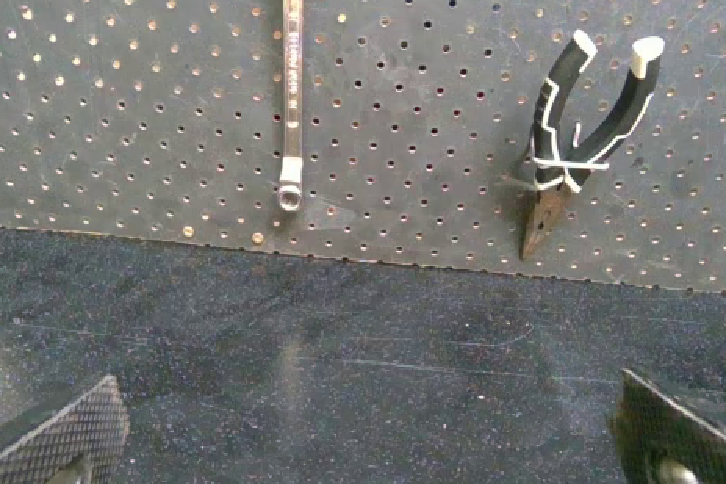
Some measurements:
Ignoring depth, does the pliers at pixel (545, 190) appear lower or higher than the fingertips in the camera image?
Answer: The pliers at pixel (545, 190) is higher in the camera image.
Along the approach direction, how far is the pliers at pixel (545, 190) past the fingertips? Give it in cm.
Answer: 23.0cm in the pointing direction.
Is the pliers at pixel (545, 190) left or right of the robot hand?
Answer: right
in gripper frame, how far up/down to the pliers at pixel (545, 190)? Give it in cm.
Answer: Shift 5.4cm down.
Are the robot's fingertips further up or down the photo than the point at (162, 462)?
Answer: In the photo, the robot's fingertips appear further up.
